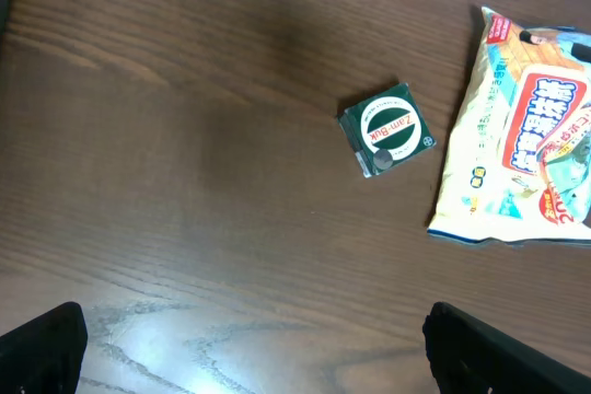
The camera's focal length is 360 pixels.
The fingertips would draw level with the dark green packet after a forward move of 0.227 metres.
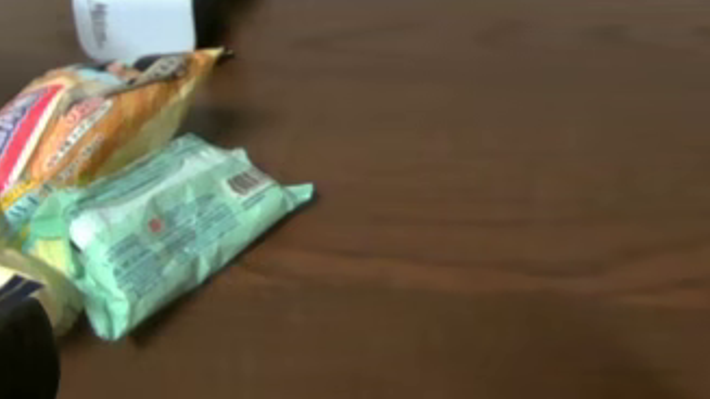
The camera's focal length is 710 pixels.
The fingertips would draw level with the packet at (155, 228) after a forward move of 0.184 metres.
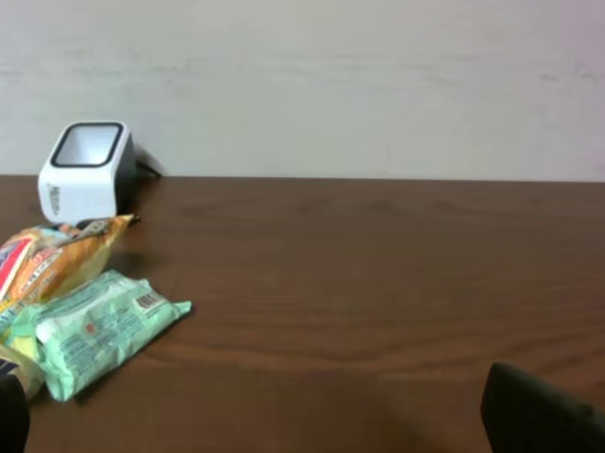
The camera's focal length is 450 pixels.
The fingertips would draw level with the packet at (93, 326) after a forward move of 0.189 metres.
